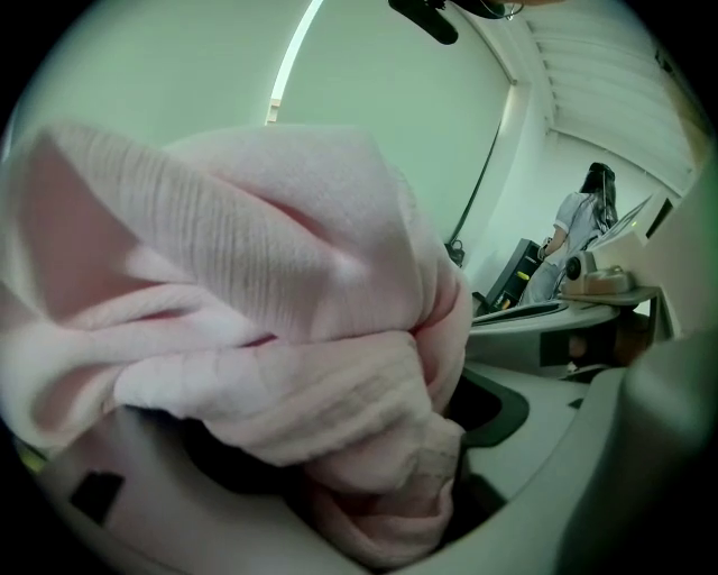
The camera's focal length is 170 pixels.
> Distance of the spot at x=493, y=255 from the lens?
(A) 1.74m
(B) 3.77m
(A) 1.74m
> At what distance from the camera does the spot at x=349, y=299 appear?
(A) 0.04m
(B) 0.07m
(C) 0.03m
(B) 0.07m
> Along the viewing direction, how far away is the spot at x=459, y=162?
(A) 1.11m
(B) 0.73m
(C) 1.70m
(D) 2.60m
(A) 1.11m
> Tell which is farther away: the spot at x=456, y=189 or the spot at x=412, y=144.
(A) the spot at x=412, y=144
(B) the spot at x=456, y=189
(B) the spot at x=456, y=189
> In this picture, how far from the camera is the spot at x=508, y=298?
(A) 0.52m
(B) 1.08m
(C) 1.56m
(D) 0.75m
(C) 1.56m
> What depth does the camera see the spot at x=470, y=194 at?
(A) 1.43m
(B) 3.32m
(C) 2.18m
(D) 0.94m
(A) 1.43m
